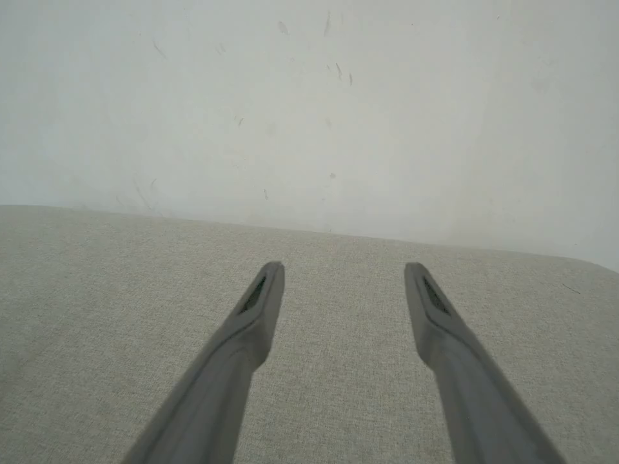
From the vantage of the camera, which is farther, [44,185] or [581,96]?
[44,185]

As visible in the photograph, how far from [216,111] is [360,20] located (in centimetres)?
26.6

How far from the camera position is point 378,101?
467 millimetres

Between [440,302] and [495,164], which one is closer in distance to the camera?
[440,302]

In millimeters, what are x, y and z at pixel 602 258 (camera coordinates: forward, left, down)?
(502, -521, 47)

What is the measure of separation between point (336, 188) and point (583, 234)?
436mm

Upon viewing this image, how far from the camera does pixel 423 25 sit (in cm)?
40.2

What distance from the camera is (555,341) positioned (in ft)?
0.91

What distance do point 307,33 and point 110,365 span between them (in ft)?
1.48

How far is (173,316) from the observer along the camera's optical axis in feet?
1.02

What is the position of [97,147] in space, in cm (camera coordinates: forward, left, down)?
(63.8, 39.7, -16.0)

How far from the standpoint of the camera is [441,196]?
0.52m

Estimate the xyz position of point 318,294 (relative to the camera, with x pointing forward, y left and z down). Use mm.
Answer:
(336, -10, 65)

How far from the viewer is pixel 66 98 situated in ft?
1.96

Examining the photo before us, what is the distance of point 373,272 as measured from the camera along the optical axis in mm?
370

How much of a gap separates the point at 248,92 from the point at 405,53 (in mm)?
244

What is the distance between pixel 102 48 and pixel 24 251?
1.098 ft

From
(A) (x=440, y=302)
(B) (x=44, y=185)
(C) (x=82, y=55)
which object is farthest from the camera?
(B) (x=44, y=185)

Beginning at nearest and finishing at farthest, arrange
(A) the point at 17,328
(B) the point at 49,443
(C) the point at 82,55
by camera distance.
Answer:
1. (B) the point at 49,443
2. (A) the point at 17,328
3. (C) the point at 82,55

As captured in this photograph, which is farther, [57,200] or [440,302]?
[57,200]

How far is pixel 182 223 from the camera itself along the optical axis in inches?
19.30

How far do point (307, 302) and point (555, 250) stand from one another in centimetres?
48.1

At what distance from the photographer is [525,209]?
0.49 meters
